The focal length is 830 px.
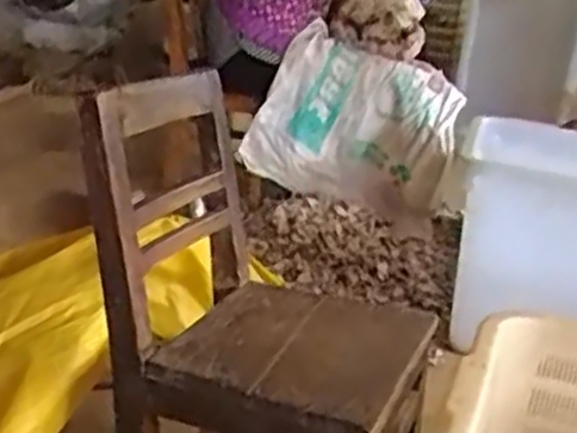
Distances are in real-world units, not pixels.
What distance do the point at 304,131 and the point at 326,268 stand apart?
36.8cm

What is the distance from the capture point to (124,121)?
805 millimetres

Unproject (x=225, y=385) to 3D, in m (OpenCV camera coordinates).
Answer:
(-0.059, 0.159, 0.781)

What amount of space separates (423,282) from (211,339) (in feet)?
2.811

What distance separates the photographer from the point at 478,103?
2.585m

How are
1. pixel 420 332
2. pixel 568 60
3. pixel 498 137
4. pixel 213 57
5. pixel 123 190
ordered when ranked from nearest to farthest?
pixel 123 190 → pixel 420 332 → pixel 498 137 → pixel 213 57 → pixel 568 60

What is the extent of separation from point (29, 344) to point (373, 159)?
1099mm

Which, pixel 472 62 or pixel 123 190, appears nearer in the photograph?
pixel 123 190

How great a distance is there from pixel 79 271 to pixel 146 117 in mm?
206

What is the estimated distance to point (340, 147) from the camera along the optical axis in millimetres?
1869

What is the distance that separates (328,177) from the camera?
6.118ft

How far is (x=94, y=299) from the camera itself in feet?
3.020

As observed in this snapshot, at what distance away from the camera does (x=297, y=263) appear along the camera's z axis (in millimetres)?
1654

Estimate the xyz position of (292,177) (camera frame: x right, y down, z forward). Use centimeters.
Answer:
(0.9, -8.7, 184.1)

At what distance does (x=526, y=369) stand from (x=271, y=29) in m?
1.082

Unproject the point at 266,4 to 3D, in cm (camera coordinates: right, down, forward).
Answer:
(-4.8, -46.2, 181.9)

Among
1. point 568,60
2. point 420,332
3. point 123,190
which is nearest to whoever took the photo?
point 123,190

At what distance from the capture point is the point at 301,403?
74.5 centimetres

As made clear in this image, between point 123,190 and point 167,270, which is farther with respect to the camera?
point 167,270

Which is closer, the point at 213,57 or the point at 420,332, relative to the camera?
the point at 420,332

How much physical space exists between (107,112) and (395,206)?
3.755ft

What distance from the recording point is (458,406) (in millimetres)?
742

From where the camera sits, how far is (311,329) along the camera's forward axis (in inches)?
37.10
